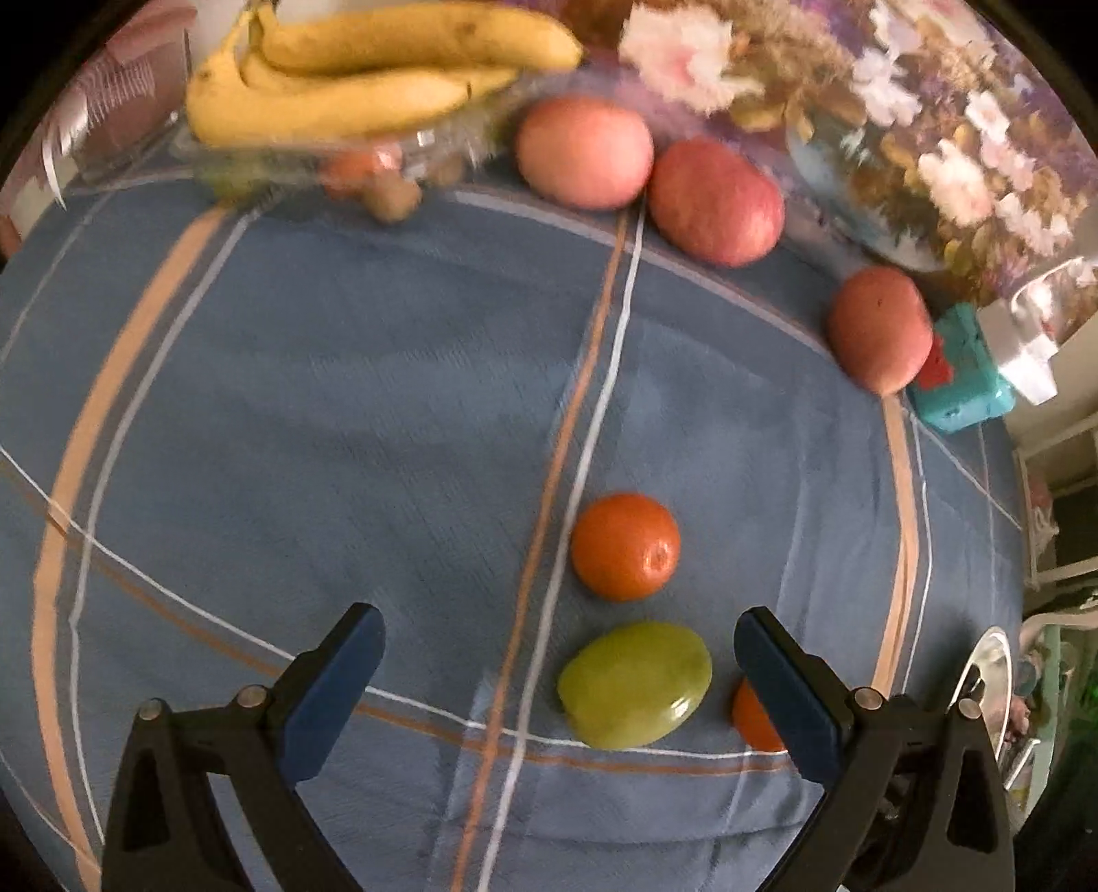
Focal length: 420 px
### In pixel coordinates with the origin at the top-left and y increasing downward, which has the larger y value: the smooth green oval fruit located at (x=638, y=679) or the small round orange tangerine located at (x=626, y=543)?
The smooth green oval fruit

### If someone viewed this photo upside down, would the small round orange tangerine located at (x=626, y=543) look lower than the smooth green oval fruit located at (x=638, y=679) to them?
Yes

